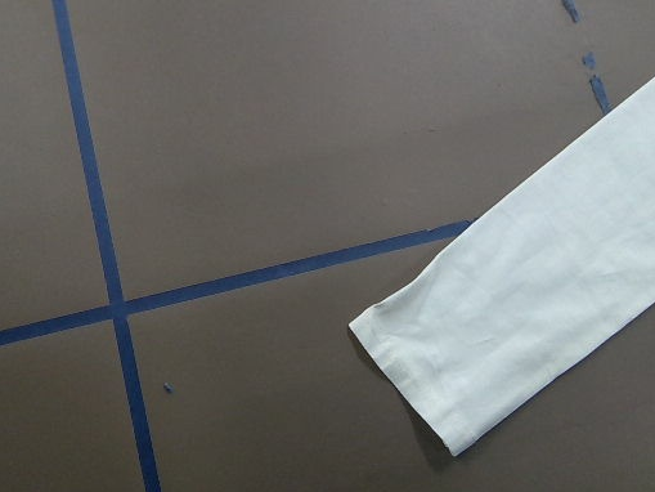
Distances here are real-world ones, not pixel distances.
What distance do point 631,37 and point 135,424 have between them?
48.8 cm

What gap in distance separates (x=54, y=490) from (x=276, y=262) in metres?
0.21

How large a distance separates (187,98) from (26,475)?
286mm

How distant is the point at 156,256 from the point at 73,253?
0.06 meters

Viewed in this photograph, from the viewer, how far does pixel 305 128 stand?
1.493ft

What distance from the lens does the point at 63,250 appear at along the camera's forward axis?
16.53 inches

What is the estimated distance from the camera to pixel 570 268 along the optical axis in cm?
45.5

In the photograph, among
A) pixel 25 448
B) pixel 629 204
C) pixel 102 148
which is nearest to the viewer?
pixel 25 448

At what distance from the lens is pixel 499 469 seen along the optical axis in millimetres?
423

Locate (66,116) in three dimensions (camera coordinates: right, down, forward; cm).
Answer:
(-19.4, -9.6, 43.7)

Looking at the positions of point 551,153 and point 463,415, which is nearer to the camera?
point 463,415

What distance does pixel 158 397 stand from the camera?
40.9cm

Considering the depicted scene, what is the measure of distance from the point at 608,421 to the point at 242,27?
40.1 centimetres

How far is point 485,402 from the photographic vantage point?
428mm

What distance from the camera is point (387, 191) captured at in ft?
1.49

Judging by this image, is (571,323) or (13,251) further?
(571,323)

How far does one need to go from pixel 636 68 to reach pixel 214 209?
14.10 inches

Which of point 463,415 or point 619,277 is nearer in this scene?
point 463,415

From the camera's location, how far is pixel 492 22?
48.7 cm

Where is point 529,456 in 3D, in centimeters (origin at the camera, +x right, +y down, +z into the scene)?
(14.2, 14.8, 42.7)

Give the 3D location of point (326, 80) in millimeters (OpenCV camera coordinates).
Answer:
(-1, -128, 464)

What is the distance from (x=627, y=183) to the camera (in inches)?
18.61

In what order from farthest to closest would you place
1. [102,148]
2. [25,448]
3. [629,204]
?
[629,204], [102,148], [25,448]
